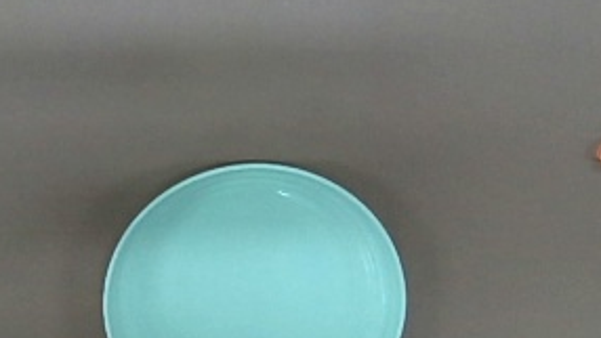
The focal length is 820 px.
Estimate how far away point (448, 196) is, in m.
0.54
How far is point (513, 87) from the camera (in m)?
0.53
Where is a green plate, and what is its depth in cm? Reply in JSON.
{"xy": [253, 297], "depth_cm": 55.1}
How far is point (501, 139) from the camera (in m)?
0.53
